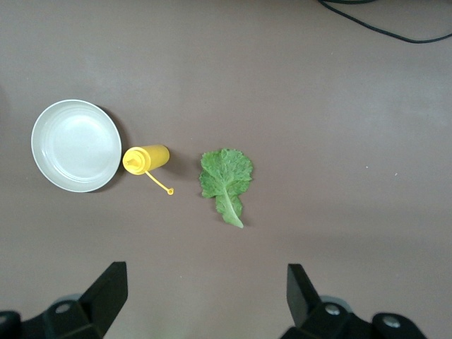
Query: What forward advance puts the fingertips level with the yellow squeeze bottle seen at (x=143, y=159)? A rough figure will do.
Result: About 311mm, forward only.
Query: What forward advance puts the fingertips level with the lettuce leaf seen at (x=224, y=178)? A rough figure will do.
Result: About 425mm, forward only.
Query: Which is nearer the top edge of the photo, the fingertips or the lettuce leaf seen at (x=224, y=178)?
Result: The lettuce leaf seen at (x=224, y=178) is nearer the top of the photo than the fingertips.
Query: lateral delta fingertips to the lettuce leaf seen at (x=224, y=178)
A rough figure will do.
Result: For the lettuce leaf seen at (x=224, y=178): 9mm to the right.
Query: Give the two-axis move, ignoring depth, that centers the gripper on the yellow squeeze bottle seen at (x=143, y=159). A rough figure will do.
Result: Jog 130mm to the left and 44mm up.
